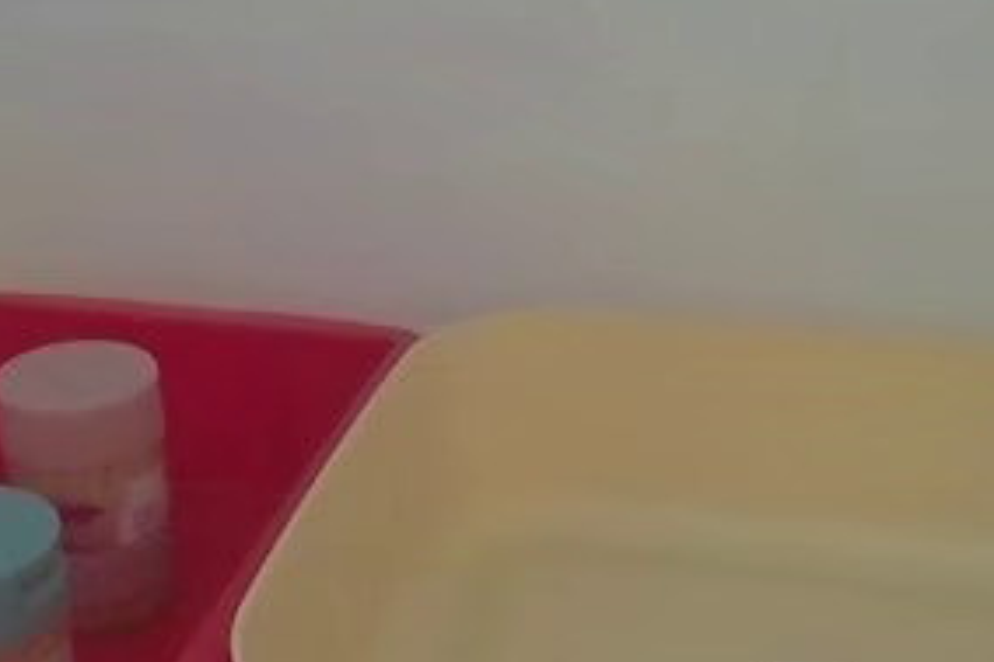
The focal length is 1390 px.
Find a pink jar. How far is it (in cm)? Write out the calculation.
Pixel: (82, 401)
Endpoints: (71, 345), (102, 623)
Size in the image = sqrt((102 - 71)**2 + (623 - 345)**2) = 280 px
True size ~ 8.7 cm
Depth = focal length * true size / size in the image = 1390 * 8.7 / 280 = 43.2 cm
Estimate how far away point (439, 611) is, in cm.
44.6
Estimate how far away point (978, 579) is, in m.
0.464
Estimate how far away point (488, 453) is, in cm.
48.8
